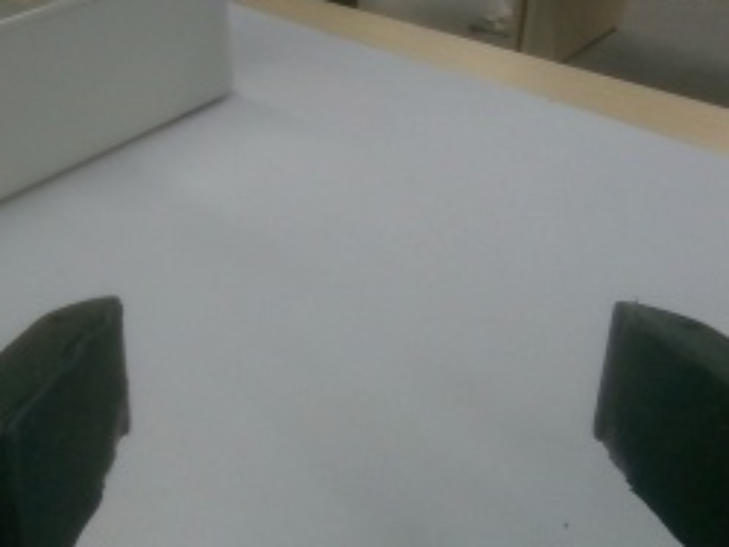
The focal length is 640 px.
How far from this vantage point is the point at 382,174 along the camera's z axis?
14.27 inches

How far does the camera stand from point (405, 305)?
0.930ft

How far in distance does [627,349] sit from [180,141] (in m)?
0.35

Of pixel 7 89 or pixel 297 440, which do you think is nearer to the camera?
pixel 297 440

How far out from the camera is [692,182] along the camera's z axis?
1.129 feet

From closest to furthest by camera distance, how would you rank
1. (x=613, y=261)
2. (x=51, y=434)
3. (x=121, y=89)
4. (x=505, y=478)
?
(x=51, y=434) → (x=505, y=478) → (x=613, y=261) → (x=121, y=89)

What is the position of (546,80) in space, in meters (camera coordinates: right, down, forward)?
(0.133, -0.143, 0.488)

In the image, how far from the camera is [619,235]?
1.033ft

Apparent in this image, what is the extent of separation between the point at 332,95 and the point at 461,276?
0.657 ft

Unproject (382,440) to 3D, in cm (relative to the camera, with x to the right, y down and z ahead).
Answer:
(0.6, 6.1, 23.1)

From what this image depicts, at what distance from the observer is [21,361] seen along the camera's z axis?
0.236 ft

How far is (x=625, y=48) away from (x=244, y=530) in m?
2.27

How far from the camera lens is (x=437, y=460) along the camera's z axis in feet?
0.74

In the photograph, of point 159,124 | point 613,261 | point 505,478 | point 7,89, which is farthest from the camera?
point 159,124

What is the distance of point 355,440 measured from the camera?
0.23m

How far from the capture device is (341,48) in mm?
497

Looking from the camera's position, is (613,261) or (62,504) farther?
(613,261)

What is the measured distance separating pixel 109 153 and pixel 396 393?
0.26 m

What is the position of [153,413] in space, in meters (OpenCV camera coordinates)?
(-0.083, 0.055, 0.241)

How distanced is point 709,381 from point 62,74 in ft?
1.18

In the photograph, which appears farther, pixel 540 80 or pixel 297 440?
pixel 540 80

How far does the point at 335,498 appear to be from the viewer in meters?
0.21

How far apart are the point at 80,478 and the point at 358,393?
17.8 centimetres
